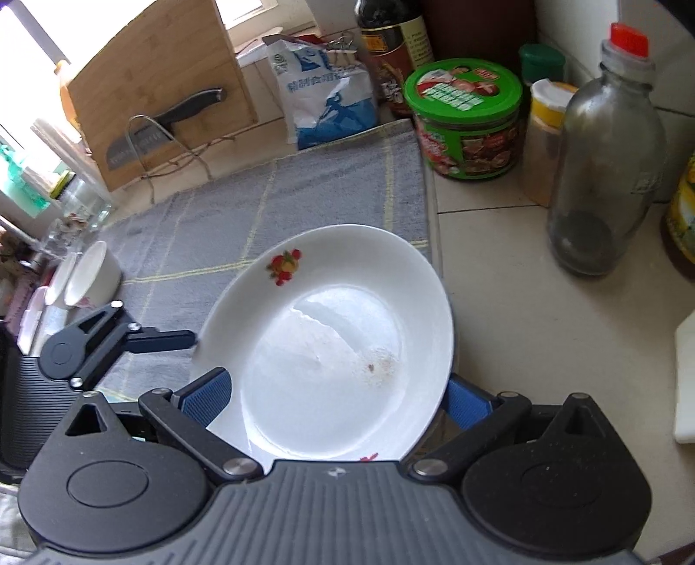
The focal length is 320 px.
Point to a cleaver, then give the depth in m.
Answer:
[165, 126], 0.374 m

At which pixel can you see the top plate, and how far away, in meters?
[339,348], 0.195 meters

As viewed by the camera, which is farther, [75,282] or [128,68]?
[75,282]

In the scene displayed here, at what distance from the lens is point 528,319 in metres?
0.197

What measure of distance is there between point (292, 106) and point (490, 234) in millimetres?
283

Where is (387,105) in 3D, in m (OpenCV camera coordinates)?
(0.061, -0.225, 0.325)

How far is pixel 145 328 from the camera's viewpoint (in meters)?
0.212

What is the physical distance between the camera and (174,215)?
42.7cm

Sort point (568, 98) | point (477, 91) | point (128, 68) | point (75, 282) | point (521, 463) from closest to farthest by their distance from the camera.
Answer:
point (521, 463) → point (568, 98) → point (477, 91) → point (128, 68) → point (75, 282)

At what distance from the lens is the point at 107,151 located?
1.390 feet

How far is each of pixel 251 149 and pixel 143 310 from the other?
275 mm

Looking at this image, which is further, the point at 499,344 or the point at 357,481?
the point at 499,344

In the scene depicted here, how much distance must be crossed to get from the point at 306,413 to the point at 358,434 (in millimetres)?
36

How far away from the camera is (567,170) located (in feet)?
0.500

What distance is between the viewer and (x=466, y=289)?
0.225 metres

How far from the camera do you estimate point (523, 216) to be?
232mm

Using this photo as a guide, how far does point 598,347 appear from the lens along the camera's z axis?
0.167m

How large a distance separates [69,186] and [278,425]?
70.5 centimetres

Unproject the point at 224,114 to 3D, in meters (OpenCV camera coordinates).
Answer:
(-0.145, -0.243, 0.359)

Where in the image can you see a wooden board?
(148,78)
